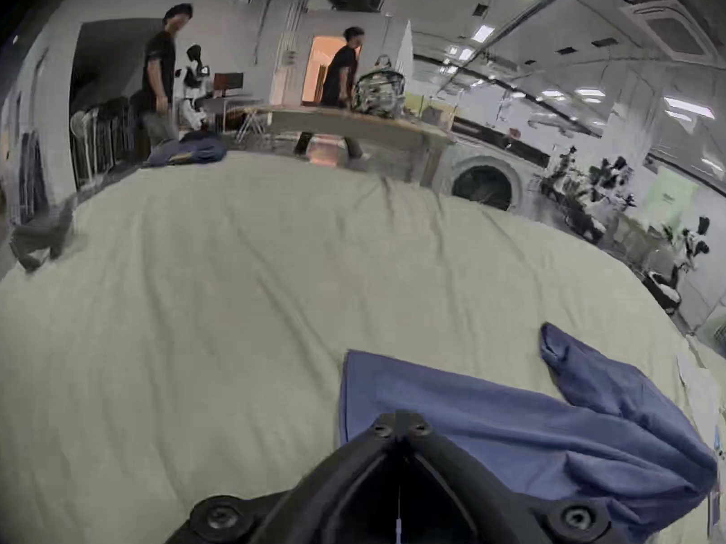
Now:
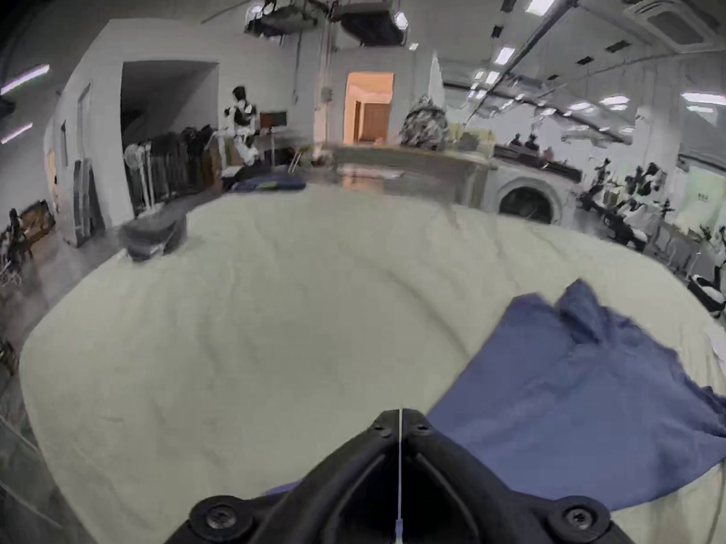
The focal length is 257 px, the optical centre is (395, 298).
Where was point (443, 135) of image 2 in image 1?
[398, 102]
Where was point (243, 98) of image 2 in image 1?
[196, 58]
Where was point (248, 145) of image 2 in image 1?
[196, 109]
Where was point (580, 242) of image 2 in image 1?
[543, 239]
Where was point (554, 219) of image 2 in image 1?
[512, 204]
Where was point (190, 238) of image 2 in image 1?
[78, 236]
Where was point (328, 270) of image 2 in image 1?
[190, 288]
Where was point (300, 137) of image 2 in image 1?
[255, 100]
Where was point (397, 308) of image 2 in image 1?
[262, 357]
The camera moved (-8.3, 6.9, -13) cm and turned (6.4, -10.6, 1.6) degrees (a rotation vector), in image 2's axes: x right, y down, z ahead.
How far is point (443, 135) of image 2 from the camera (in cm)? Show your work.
Same point in image 1: (398, 102)
Lens distortion: too large to triangulate
Estimated depth: about 117.7 cm
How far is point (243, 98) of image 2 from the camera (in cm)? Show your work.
Same point in image 1: (196, 58)
Lens distortion: too large to triangulate
Estimated depth: about 234.4 cm
